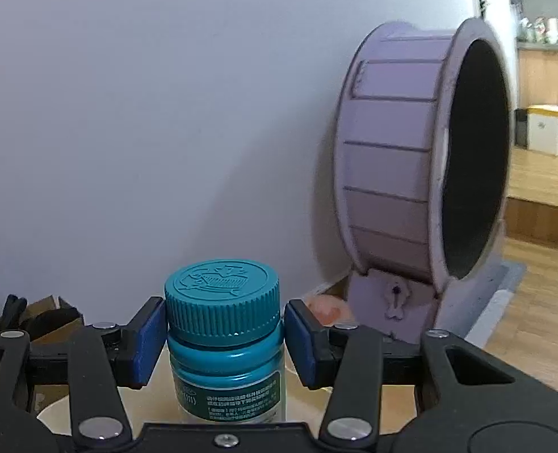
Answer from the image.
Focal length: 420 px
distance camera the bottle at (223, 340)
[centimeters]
Around 12.3 cm.

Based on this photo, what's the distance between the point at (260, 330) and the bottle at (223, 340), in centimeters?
Around 1.2 cm.

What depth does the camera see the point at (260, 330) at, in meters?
Around 0.126 m.

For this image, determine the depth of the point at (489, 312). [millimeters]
Around 1246 mm.

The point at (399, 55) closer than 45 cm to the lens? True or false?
False.

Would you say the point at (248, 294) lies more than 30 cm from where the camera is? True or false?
False.

